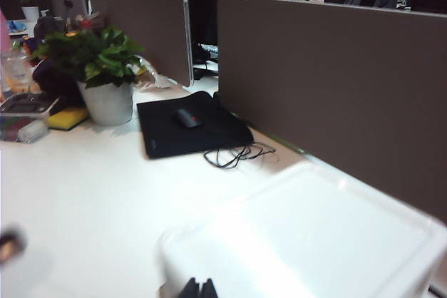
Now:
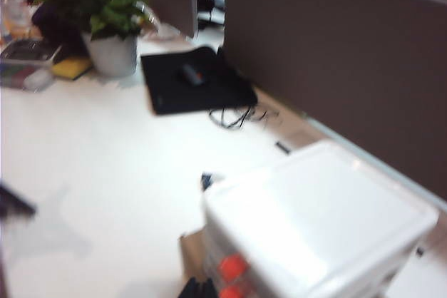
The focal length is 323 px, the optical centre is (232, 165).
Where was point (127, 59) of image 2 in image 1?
[123, 106]
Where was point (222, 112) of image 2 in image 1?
[216, 153]
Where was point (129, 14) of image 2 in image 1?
[124, 62]
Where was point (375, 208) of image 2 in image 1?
[374, 232]
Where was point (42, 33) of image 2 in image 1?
[41, 88]
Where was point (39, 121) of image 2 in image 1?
[29, 170]
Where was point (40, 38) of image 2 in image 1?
[39, 92]
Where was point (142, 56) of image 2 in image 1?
[138, 103]
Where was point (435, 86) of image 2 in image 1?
[433, 109]
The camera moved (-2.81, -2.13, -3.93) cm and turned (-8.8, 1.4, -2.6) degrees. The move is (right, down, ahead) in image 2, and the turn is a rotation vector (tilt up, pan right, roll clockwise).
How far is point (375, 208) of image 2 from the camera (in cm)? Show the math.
In image 1: (374, 232)
Lens distortion: small
With the camera's turn undone = (374, 232) rotated by (8.8, -1.4, 2.6) degrees = (360, 187)
Disparity in y = 187 - 208 = -21 px
Pixels from centre = 187 - 165 = 22 px
Depth = (focal length × move down - pixels from centre × move ahead) / disparity = (323 × (-2.13) - 22 × (-3.93)) / (-21) = (-687.99 - (-86.46)) / (-21) = -601.53 / (-21) = 28.6 cm
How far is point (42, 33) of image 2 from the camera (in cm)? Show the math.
In image 1: (41, 88)
Lens distortion: small
With the camera's turn undone = (41, 88) rotated by (8.8, -1.4, 2.6) degrees = (25, 22)
Disparity in x = 25 - 42 = -17 px
Pixels from centre = 25 - 232 = -207 px
Depth = (focal length × move right - pixels from centre × move ahead) / disparity = (323 × (-2.81) - (-207) × (-3.93)) / (-17) = (-907.63 - 813.51) / (-17) = -1721.14 / (-17) = 101.2 cm
